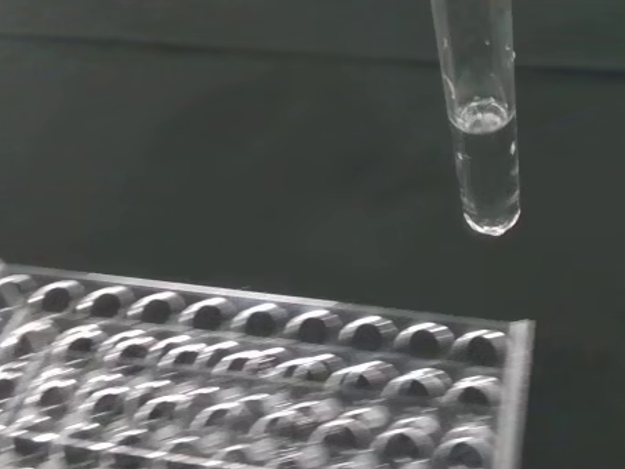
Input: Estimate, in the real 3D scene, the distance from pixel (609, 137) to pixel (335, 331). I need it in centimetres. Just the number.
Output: 22.3
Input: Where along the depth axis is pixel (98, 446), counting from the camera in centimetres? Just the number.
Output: 40.6
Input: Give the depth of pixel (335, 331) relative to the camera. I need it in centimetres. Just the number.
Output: 43.9
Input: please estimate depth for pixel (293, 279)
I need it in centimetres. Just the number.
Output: 46.7
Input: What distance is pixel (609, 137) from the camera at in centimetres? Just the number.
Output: 52.2
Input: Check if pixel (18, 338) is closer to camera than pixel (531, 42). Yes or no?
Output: yes
